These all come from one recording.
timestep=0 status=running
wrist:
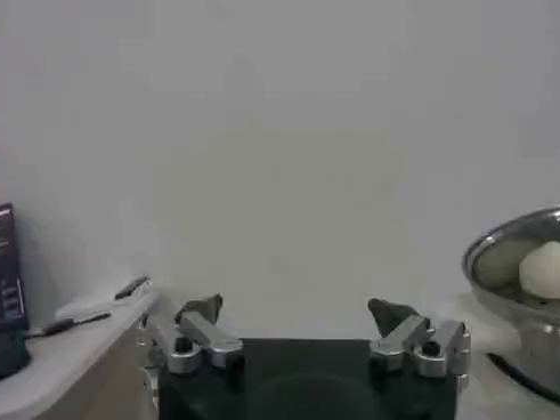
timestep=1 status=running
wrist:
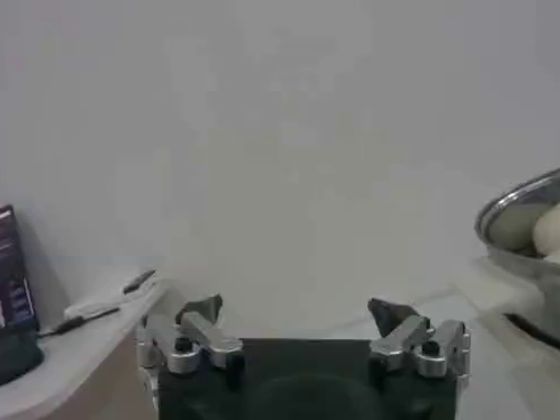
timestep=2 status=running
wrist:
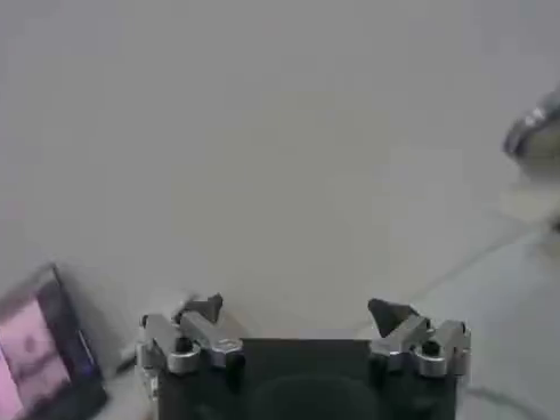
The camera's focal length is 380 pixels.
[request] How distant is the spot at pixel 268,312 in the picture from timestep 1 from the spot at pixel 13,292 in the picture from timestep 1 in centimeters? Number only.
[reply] 51.8
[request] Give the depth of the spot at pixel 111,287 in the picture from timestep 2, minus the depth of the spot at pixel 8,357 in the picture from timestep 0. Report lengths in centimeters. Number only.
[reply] 25.8
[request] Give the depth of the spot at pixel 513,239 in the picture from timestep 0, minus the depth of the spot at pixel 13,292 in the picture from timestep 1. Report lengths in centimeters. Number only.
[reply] -31.3
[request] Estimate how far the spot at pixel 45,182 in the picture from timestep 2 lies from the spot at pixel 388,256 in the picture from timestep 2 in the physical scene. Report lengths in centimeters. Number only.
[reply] 71.9
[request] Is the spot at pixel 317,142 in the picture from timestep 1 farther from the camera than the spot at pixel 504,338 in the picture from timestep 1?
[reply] Yes.
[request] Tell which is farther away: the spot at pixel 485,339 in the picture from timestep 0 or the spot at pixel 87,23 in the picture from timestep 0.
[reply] spot at pixel 87,23 in the picture from timestep 0
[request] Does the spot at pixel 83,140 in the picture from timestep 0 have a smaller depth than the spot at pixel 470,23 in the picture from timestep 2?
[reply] No.
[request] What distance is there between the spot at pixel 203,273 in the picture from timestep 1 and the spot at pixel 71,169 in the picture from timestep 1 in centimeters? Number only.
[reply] 34.1
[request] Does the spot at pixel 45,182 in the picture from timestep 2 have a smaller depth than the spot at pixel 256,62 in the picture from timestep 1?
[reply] No.
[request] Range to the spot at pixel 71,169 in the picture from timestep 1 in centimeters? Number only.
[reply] 75.6
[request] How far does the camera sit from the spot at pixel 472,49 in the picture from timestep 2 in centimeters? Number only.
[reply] 62.3
